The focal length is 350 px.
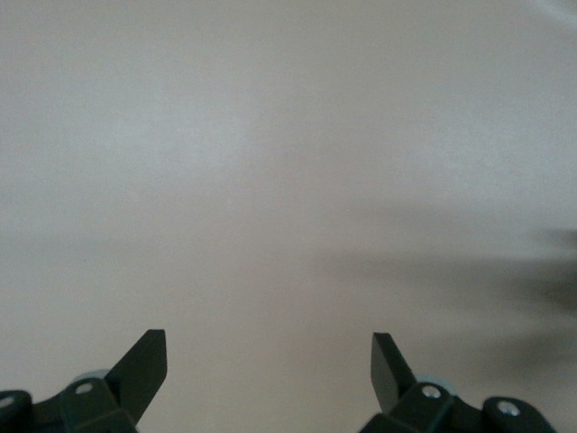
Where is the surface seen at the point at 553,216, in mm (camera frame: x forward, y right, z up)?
(560, 423, 6)

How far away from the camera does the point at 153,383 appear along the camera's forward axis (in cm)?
13.9

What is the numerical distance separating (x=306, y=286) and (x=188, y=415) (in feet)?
1.043

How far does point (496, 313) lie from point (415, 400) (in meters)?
0.579

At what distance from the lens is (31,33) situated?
538 millimetres

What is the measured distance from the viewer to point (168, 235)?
0.577 metres

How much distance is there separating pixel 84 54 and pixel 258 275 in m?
0.444

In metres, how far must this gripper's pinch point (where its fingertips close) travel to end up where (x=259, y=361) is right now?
0.476

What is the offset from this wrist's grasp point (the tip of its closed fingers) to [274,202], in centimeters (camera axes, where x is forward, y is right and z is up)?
(40.2, -1.7, 9.1)

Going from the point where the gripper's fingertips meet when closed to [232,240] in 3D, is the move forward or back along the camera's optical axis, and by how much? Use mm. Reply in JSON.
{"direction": "forward", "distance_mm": 411}

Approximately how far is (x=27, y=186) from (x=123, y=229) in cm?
17.3

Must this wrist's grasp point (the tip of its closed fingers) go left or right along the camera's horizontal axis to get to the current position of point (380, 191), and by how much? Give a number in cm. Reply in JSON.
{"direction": "right", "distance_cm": 15.2}

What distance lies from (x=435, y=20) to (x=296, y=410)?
26.70 inches

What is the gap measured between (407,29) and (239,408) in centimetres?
68.4

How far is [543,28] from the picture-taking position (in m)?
0.523

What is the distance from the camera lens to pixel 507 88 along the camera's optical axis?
21.08 inches

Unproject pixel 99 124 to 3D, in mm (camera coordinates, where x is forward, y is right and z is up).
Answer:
(555, -307, 154)

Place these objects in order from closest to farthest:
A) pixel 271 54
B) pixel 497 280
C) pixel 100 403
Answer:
pixel 100 403 < pixel 271 54 < pixel 497 280

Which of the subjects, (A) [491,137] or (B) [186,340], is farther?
(B) [186,340]

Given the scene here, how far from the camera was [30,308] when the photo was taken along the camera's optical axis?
0.598m

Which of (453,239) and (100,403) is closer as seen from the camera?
(100,403)

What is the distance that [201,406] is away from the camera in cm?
61.6

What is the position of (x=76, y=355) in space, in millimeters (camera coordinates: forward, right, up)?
(608, -378, -238)

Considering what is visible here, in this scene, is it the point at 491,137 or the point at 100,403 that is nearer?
the point at 100,403

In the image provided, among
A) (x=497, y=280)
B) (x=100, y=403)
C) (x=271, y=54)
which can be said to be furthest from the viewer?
(x=497, y=280)

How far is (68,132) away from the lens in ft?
1.829

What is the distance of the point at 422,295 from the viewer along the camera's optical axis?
0.581 meters
